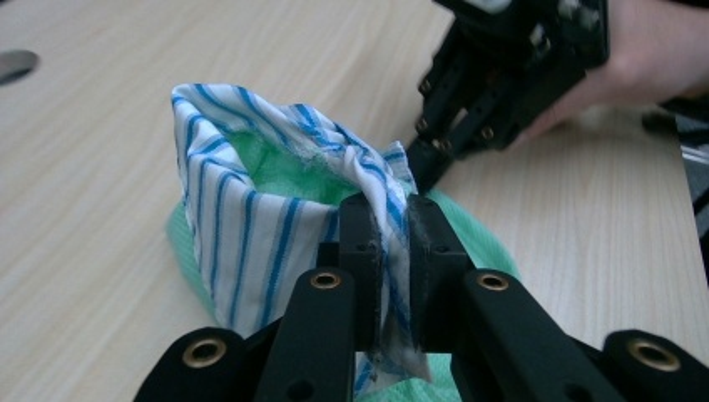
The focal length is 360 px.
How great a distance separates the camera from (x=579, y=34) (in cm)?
15.3

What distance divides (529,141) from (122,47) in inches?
13.54

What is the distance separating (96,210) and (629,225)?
12.98 inches

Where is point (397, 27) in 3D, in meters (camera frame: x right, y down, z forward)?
(0.042, -0.164, 0.344)

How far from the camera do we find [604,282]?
20.3 centimetres

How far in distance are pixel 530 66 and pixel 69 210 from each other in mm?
268

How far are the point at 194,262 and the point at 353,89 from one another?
17.7 cm

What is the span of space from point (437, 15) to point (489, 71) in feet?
0.661

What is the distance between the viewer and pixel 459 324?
0.252 feet

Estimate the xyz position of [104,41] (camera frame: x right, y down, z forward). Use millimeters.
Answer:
(-218, -140, 316)

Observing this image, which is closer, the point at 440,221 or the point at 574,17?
the point at 440,221

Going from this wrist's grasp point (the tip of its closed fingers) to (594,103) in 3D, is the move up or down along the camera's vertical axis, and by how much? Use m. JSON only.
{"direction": "up", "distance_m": 0.058}

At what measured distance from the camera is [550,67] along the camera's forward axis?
0.158 m

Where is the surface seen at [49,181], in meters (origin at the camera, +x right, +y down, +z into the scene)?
(-0.194, -0.012, 0.229)

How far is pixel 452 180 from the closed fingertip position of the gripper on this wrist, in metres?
0.141

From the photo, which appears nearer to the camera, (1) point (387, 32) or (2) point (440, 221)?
(2) point (440, 221)

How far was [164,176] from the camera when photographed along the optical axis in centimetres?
23.4

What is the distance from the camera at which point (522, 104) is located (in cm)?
16.8

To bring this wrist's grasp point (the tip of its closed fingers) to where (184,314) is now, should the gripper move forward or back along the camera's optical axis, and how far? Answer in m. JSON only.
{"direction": "forward", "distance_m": 0.072}

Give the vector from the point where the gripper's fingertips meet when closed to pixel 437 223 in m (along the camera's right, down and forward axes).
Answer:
(0.010, -0.001, -0.023)

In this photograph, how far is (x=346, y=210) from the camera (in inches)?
3.83

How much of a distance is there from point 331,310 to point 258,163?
0.289ft

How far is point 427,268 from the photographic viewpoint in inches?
3.05

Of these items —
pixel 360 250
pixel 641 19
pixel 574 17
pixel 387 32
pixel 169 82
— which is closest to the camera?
pixel 360 250

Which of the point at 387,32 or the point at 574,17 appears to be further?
the point at 387,32

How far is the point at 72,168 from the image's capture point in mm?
236

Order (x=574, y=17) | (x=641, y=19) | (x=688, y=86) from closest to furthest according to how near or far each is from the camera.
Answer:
(x=574, y=17), (x=641, y=19), (x=688, y=86)
